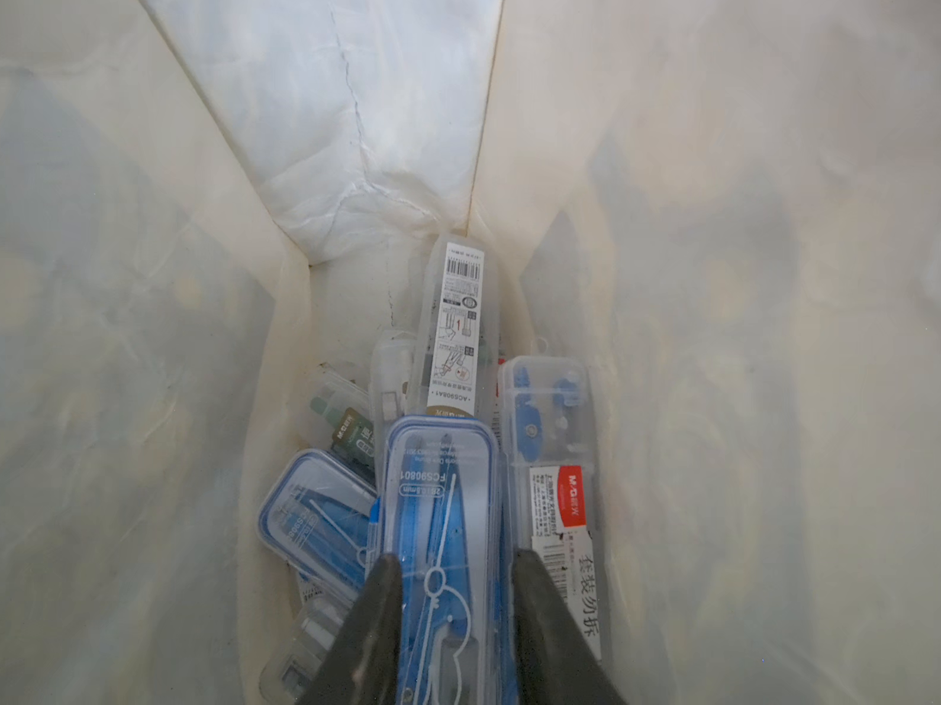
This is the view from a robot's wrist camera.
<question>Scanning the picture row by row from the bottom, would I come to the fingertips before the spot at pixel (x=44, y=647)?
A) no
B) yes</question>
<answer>A) no</answer>
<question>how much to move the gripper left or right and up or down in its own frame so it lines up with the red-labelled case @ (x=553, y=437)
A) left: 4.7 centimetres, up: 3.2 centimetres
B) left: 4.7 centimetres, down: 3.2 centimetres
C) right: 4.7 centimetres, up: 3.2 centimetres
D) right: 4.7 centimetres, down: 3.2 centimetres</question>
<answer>D) right: 4.7 centimetres, down: 3.2 centimetres</answer>
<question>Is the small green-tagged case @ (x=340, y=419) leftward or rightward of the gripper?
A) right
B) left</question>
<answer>B) left</answer>
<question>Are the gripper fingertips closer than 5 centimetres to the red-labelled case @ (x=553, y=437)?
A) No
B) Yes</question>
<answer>A) No</answer>
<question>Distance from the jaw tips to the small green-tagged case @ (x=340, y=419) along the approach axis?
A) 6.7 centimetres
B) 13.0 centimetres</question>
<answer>B) 13.0 centimetres</answer>
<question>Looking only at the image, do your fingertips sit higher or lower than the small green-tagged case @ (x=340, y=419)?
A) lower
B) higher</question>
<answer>A) lower</answer>
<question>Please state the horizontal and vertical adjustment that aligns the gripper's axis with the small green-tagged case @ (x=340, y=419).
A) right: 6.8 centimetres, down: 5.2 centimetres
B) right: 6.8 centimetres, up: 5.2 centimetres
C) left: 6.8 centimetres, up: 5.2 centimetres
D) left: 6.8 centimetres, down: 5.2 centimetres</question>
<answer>D) left: 6.8 centimetres, down: 5.2 centimetres</answer>
